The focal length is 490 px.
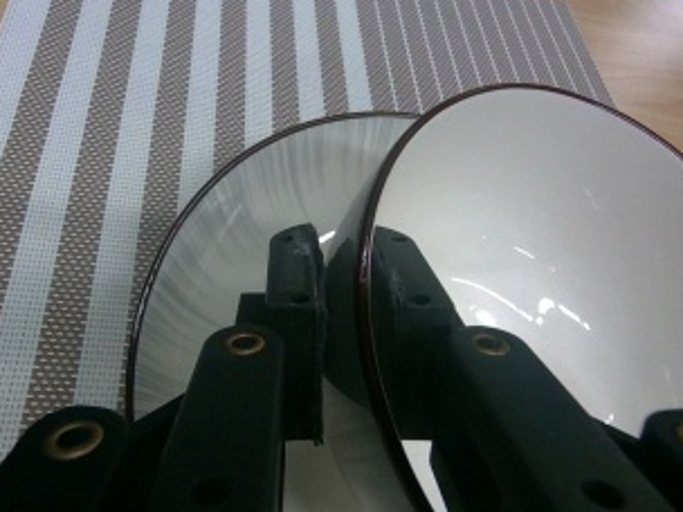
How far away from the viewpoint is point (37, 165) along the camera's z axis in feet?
0.490

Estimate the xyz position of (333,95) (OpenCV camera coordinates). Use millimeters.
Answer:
(-4, -70, 213)

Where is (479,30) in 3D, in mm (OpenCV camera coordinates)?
(76, -125, 278)

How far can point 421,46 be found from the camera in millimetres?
252

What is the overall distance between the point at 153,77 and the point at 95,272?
0.282 ft

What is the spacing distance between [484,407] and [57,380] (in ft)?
0.369

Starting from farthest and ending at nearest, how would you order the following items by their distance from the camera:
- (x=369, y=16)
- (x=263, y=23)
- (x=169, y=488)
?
(x=369, y=16), (x=263, y=23), (x=169, y=488)

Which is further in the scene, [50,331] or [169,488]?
[50,331]

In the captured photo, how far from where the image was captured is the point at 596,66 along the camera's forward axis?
303 mm

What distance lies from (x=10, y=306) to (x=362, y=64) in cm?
17.8

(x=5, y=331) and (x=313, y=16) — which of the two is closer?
(x=5, y=331)

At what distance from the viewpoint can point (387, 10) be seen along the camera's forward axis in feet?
0.845

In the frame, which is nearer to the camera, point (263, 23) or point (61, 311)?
point (61, 311)

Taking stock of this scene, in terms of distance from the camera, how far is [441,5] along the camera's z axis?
10.92 inches

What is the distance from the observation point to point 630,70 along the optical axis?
31.3 centimetres

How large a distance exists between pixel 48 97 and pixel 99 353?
9.7 cm

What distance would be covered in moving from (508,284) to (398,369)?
122 millimetres

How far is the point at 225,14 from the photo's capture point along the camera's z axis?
0.702 feet

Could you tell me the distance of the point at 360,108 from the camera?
214mm

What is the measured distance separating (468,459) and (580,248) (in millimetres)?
142

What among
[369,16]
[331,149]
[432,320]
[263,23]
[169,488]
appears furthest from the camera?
[369,16]

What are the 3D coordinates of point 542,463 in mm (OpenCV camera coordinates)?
(21, 22, 54)

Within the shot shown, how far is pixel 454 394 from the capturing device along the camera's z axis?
70 mm
